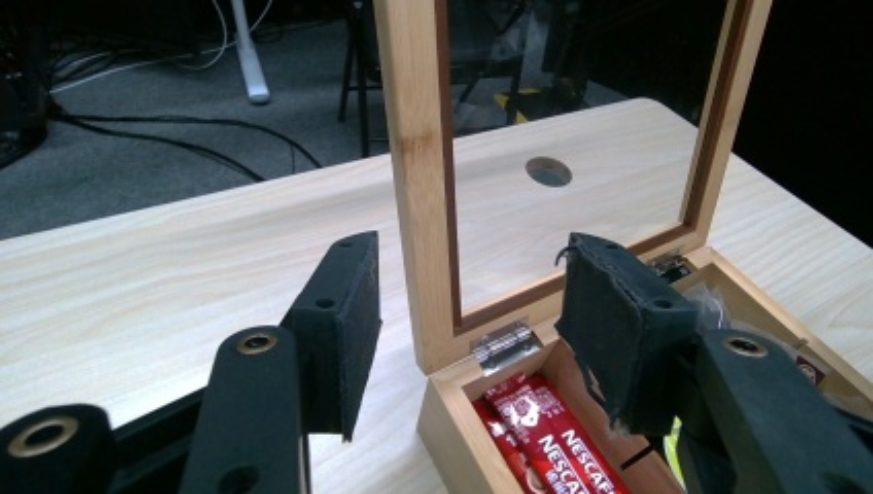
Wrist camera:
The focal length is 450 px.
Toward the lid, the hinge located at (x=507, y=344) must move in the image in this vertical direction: up.
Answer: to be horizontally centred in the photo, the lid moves left.
